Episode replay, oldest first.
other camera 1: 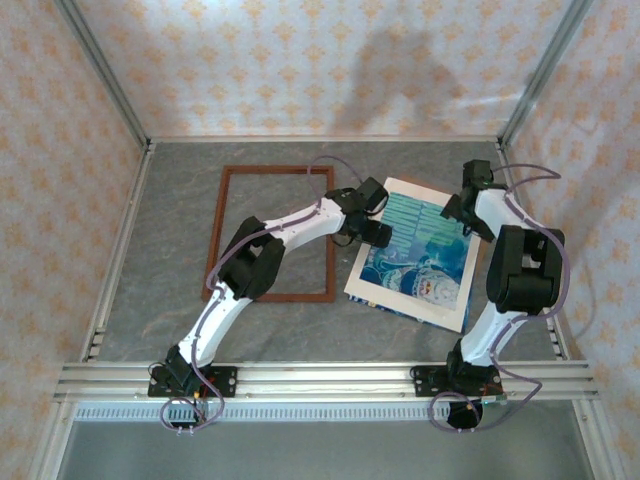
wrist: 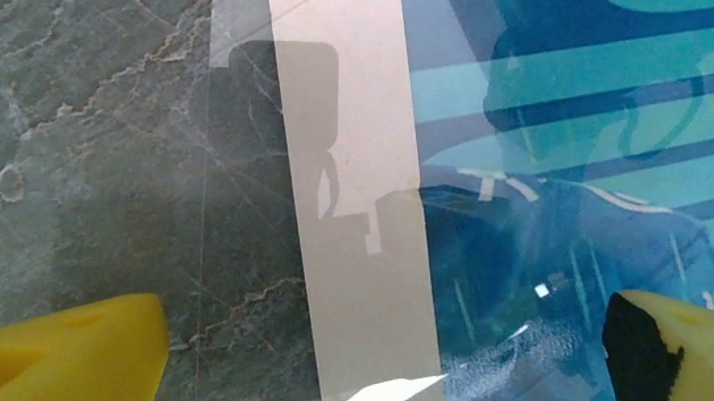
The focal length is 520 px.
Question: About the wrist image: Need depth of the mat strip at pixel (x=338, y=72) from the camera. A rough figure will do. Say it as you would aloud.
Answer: ten centimetres

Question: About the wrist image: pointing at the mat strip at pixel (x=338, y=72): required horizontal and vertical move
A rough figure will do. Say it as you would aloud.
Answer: left by one centimetre, up by four centimetres

